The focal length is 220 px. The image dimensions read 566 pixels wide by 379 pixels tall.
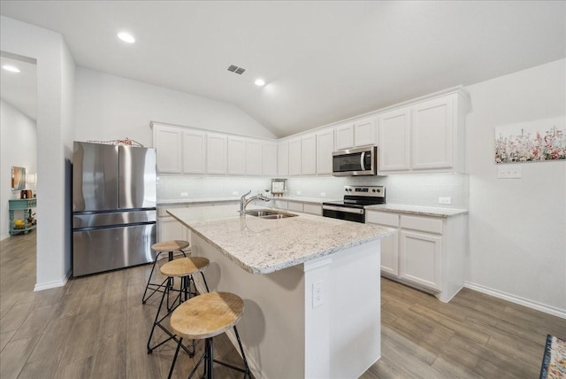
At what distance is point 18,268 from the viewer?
3277 mm

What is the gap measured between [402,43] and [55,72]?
13.8ft

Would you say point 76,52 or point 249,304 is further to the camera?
point 76,52

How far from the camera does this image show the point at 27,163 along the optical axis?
5.95 m

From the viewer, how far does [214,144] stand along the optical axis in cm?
452

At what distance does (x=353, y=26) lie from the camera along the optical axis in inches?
99.5

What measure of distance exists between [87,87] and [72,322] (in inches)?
138

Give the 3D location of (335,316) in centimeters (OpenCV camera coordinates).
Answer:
(31, 75, 131)

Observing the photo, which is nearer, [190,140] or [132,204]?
[132,204]

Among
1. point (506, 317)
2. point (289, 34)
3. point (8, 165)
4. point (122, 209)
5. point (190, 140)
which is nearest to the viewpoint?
point (506, 317)

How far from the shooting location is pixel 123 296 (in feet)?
8.33

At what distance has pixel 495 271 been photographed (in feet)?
8.49

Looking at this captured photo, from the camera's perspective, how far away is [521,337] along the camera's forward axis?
1863 mm

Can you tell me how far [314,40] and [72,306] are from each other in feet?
13.4

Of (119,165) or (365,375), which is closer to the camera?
(365,375)

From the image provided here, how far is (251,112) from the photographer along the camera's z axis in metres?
5.17

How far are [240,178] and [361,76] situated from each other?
10.7ft

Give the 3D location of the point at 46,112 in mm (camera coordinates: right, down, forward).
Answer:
(-2868, -927, 2695)

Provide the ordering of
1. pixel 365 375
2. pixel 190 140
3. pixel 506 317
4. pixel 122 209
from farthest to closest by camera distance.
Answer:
pixel 190 140
pixel 122 209
pixel 506 317
pixel 365 375

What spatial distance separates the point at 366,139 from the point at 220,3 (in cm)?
260

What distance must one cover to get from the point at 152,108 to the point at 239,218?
3.34 metres

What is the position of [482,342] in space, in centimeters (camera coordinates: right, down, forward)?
(163, 124, 181)

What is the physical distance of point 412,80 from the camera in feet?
9.80
